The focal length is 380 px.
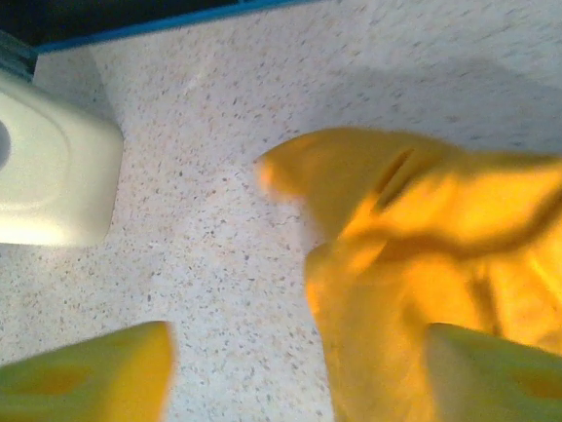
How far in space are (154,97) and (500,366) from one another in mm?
350

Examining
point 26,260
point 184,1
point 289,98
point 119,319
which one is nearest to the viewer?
point 289,98

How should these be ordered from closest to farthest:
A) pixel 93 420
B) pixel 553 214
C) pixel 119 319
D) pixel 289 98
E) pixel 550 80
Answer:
pixel 93 420 → pixel 553 214 → pixel 550 80 → pixel 289 98 → pixel 119 319

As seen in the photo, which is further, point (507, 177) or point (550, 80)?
point (550, 80)

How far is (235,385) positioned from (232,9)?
31.1 centimetres

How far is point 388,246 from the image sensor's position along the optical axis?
218 millimetres

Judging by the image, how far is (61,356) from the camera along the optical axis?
2.91 inches

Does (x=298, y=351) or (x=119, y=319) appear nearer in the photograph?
(x=298, y=351)

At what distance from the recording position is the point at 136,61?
36.9cm

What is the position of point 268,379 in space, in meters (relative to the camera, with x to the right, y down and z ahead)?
(-0.008, 0.115, 0.260)

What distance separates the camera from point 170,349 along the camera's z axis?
97 mm

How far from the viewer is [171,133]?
334 mm

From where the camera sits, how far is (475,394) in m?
0.07

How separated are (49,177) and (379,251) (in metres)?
0.25

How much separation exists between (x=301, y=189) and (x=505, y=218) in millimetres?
126

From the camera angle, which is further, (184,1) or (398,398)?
(184,1)

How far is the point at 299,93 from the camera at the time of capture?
0.29 metres

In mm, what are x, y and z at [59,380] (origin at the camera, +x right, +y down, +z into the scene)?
(-42, 32, 73)

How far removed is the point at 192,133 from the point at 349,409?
240 millimetres

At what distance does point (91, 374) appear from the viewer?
68 millimetres

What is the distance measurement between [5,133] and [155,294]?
0.16 meters

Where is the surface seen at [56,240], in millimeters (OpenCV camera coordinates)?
(-184, 24, 315)

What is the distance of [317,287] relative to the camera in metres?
0.24
